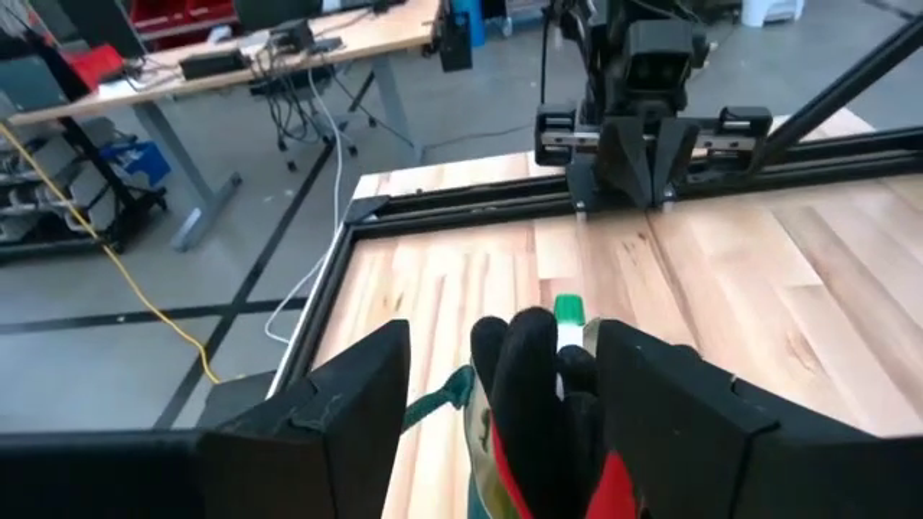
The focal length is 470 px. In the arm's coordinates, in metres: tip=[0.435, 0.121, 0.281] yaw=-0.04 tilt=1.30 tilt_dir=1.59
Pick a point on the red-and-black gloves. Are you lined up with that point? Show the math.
Red-and-black gloves: pixel (541, 411)
Spot straight below the gripper: (544, 500)
Error right in the picture ≈ 0.004 m
Error up in the picture ≈ 0.017 m
Picture right, in the arm's axes = (cos(yaw), sin(yaw)) = (cos(-0.04), sin(-0.04)) = (0.999, -0.040)
Picture up, in the arm's axes = (-sin(yaw), cos(yaw)) = (0.040, 0.999)
Move = error right × picture right + error up × picture up = 0.004 × (0.999, -0.040) + 0.017 × (0.040, 0.999) = (0.005, 0.017) m
Goal = tip + move = (0.435, 0.121) + (0.005, 0.017) = (0.440, 0.138) m
Length of the move = √(0.005² + 0.017²) = 0.018 m
Lined up (within 0.02 m)? 0.018 < 0.02, so yes
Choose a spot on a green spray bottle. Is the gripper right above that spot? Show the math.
Green spray bottle: pixel (568, 313)
Spot straight below the gripper: (544, 500)
Error right in the picture ≈ 0.023 m
Error up in the picture ≈ 0.082 m
Picture right, in the arm's axes = (cos(yaw), sin(yaw)) = (cos(-0.04), sin(-0.04)) = (0.999, -0.040)
Picture up, in the arm's axes = (-sin(yaw), cos(yaw)) = (0.040, 0.999)
Move = error right × picture right + error up × picture up = 0.023 × (0.999, -0.040) + 0.082 × (0.040, 0.999) = (0.026, 0.081) m
Goal = tip + move = (0.435, 0.121) + (0.026, 0.081) = (0.461, 0.202) m
Length of the move = √(0.026² + 0.081²) = 0.085 m
Lined up (within 0.02 m)? 0.085 ≥ 0.02, so no
